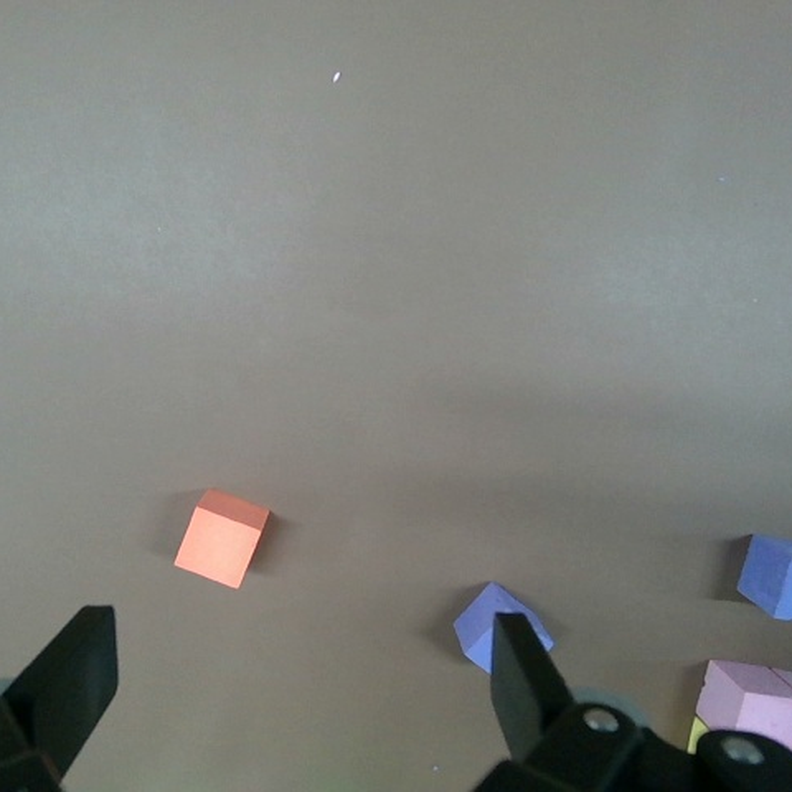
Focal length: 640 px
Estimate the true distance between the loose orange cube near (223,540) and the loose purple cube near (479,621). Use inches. about 10 inches
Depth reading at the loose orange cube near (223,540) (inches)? about 22 inches
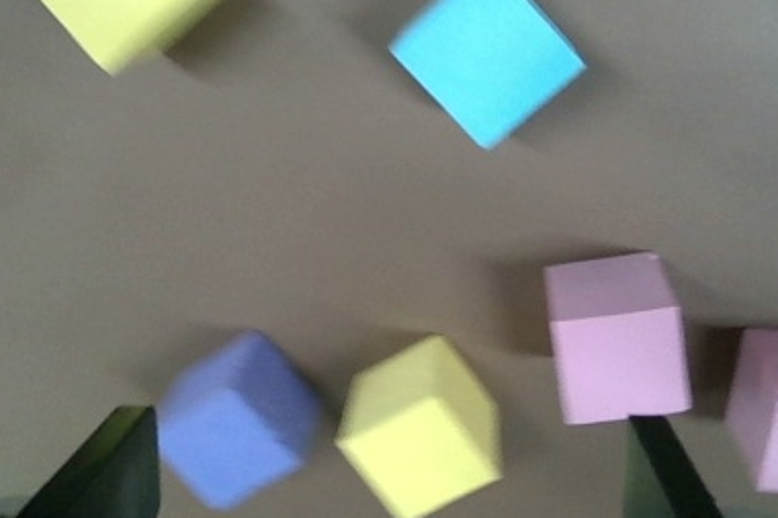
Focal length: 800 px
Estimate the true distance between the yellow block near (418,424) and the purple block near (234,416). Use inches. about 4 inches
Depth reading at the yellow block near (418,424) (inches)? about 16 inches
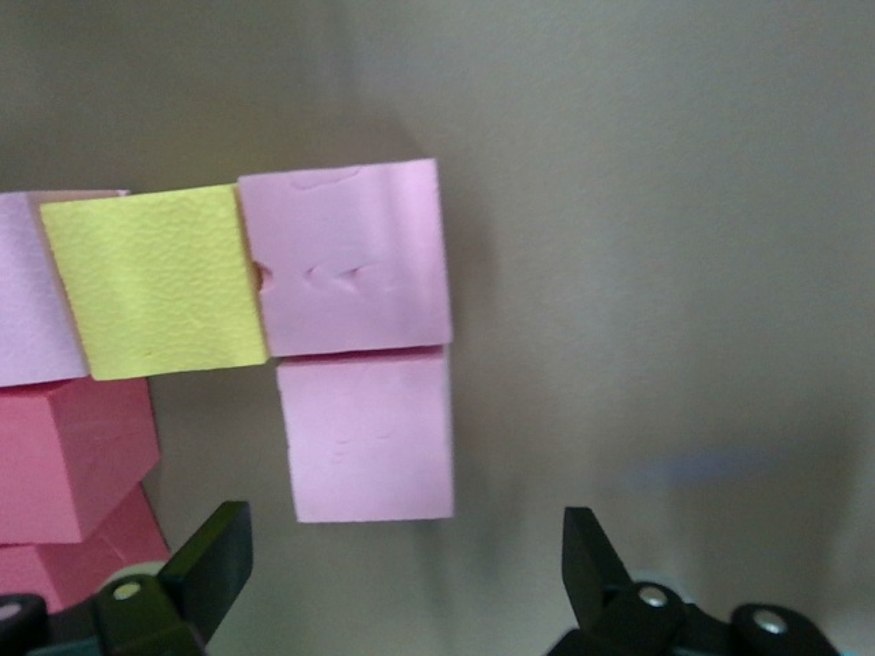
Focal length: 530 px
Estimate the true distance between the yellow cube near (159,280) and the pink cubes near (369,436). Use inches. about 3 inches
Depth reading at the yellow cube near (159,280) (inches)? about 7 inches
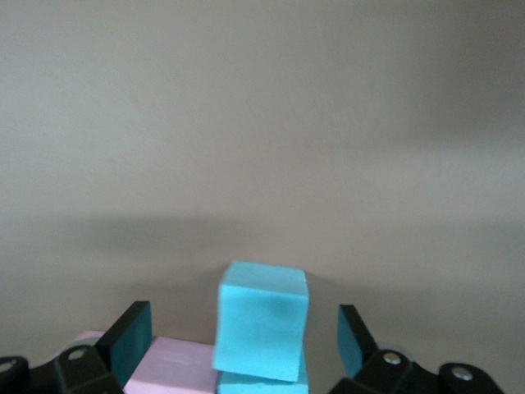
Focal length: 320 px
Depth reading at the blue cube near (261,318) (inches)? about 8 inches
